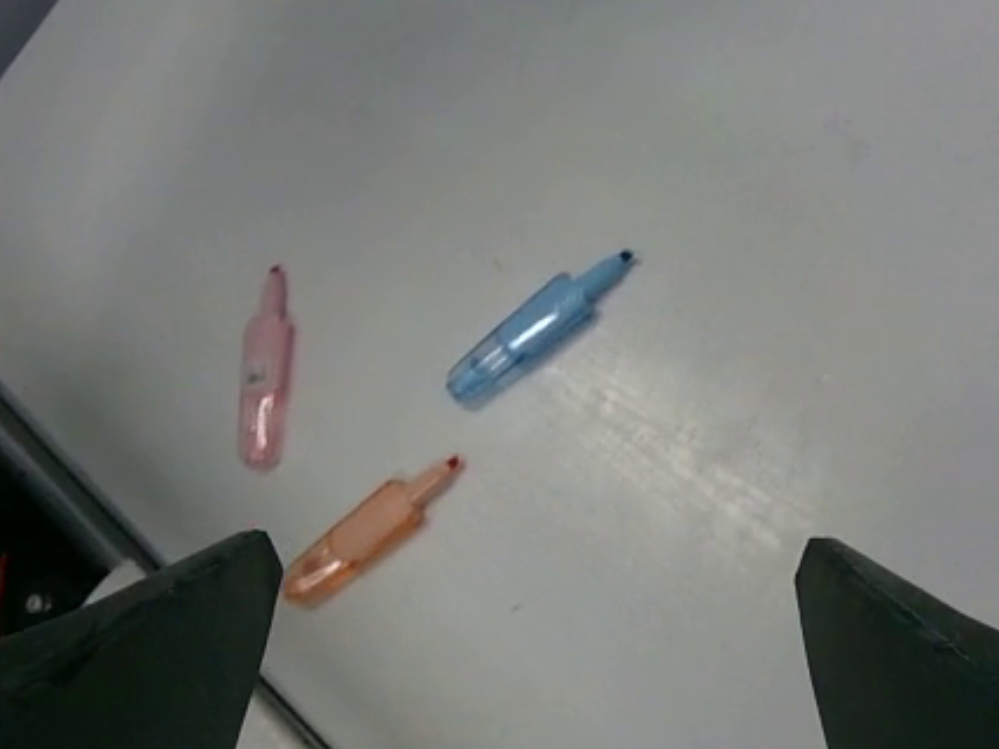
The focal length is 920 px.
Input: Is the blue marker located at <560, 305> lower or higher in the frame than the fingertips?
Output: Higher
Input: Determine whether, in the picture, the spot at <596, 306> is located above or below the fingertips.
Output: Above
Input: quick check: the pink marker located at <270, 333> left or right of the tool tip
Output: Left
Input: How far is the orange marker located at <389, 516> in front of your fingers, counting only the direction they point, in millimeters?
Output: Approximately 183mm
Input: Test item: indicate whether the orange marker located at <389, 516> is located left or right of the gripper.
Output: Left
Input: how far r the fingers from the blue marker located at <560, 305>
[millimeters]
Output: Approximately 315mm
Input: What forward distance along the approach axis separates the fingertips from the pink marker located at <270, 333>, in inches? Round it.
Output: Approximately 11in
